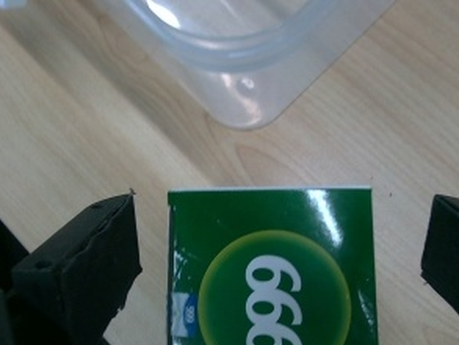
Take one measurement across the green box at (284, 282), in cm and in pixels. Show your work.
True size ≈ 7.2 cm
Edge pixels: (169, 282), (375, 282)
Size in the image = 375 - 169 = 206 px
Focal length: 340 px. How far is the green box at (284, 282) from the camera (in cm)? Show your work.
Depth = focal length × true size / size in the image = 340 × 7.2 / 206 = 11.9 cm
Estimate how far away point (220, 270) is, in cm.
12.0
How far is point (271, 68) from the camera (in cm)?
20.9
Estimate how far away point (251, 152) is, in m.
0.204
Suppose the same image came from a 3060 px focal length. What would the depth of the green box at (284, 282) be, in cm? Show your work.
Depth = focal length × true size / size in the image = 3060 × 7.2 / 206 = 107.0 cm
